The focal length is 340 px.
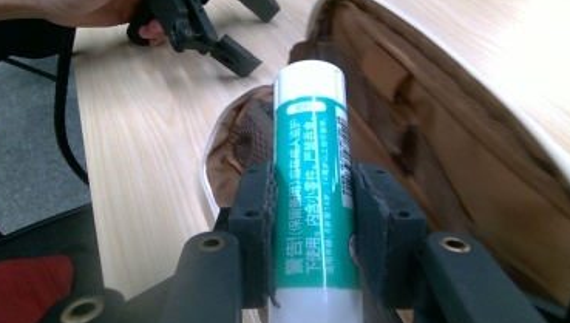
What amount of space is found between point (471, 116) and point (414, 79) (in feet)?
0.10

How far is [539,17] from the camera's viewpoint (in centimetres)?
34.0

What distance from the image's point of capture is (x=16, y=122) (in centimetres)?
128.7

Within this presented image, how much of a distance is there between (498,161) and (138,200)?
0.22 metres

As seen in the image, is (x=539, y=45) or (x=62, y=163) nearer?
(x=539, y=45)

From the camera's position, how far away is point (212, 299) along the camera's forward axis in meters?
0.06

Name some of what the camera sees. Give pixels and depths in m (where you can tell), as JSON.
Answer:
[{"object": "case", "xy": [451, 170]}, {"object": "tube", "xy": [312, 186], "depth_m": 0.094}]

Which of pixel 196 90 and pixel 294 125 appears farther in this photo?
pixel 196 90

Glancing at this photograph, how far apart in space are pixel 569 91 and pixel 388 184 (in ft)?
0.94

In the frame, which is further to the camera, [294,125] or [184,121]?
[184,121]

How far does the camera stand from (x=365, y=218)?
8.8 cm

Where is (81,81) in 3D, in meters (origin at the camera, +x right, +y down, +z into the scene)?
(-0.199, -0.078, 0.327)

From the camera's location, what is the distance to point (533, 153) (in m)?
0.11

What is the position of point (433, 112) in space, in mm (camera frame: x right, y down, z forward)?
(63, -21, 144)

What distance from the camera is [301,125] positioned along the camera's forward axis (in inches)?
4.16

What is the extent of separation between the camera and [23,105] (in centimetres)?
134.0

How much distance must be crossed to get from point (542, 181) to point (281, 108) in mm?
91

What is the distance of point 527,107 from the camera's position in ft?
0.89
